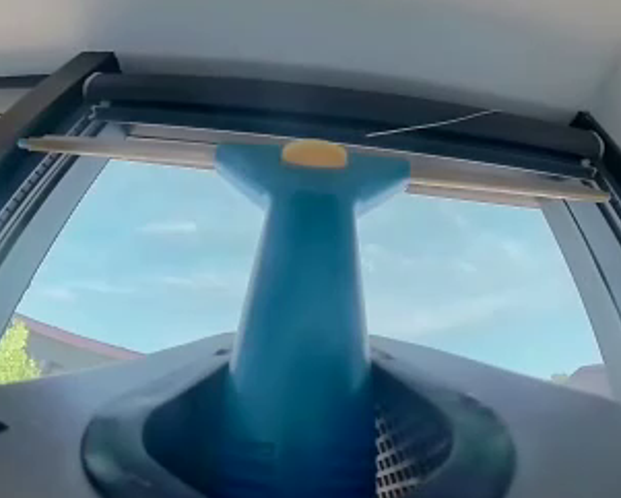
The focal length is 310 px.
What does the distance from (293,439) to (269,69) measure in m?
0.480

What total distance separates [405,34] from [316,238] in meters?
0.417

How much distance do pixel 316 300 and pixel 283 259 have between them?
0.056 ft

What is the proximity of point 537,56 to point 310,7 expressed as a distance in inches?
14.21

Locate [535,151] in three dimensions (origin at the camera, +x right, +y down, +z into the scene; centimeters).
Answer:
(33.4, -12.8, 38.8)

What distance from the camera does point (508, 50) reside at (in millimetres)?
362

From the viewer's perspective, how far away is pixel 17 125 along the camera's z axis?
27.7cm

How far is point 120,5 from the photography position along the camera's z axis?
333 millimetres

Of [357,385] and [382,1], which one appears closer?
[357,385]

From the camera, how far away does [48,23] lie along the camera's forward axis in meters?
0.346

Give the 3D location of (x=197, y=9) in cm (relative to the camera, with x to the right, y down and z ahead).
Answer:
(-16.5, -33.6, 34.5)

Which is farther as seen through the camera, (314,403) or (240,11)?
(240,11)

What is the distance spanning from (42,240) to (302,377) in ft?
1.285

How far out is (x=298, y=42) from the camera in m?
0.386

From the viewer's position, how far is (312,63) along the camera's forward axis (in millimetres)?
414

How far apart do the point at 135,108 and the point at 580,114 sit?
2.445 ft

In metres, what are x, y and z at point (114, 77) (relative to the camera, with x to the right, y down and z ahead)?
(-0.286, -0.235, 0.356)

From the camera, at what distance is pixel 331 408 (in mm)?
81

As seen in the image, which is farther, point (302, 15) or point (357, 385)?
point (302, 15)

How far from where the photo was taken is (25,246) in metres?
0.281

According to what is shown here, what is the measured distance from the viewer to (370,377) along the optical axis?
3.60 inches
